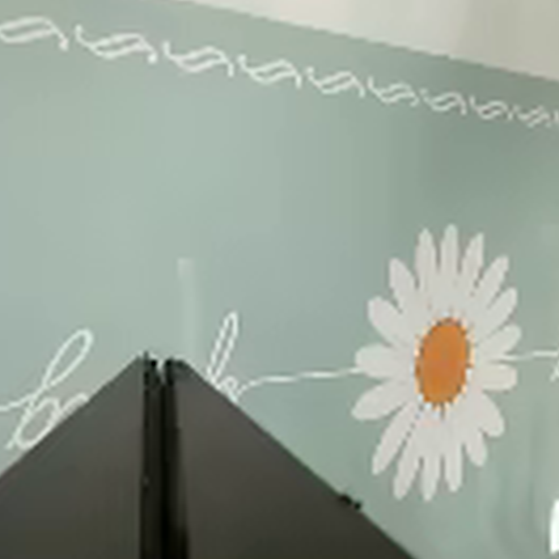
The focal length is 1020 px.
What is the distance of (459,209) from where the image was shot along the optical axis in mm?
460

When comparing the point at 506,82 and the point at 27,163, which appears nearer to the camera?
the point at 27,163

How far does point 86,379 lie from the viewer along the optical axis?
12.93 inches

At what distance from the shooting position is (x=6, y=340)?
306 millimetres

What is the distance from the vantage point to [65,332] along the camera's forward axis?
32.1 centimetres

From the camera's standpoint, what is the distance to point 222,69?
0.35 m

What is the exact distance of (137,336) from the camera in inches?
13.44

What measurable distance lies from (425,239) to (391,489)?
10.8cm

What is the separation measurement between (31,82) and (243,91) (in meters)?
0.09

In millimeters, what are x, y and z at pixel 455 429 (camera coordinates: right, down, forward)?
(79, 68, 474)

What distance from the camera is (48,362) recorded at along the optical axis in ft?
1.04

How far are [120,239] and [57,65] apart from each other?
0.199 ft

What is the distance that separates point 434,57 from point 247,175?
117mm

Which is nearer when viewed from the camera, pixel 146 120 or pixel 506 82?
pixel 146 120

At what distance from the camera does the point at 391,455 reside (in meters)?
0.44

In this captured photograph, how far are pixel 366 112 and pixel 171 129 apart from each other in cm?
9.9

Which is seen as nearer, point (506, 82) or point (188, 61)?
point (188, 61)

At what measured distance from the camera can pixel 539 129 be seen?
49.7 centimetres

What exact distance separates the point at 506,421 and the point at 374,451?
3.78 inches

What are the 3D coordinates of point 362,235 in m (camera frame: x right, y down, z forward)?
(0.033, -0.018, 0.416)

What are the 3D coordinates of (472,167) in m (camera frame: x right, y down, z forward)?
(0.086, -0.050, 0.463)
